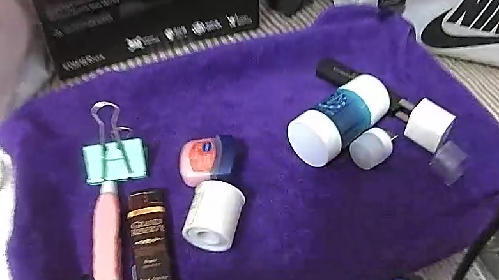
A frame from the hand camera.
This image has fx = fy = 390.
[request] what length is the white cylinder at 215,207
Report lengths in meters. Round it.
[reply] 0.04 meters.
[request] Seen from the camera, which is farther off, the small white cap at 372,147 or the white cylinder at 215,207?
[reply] It would be the small white cap.
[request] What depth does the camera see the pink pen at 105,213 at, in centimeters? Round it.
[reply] Looks like 23 centimeters.
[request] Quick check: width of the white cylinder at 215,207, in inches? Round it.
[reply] About 1 inch across.
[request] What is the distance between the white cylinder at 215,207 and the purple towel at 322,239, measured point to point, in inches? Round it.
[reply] Looks like 3 inches.
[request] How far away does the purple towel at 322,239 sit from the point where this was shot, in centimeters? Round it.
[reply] It's 23 centimeters away.
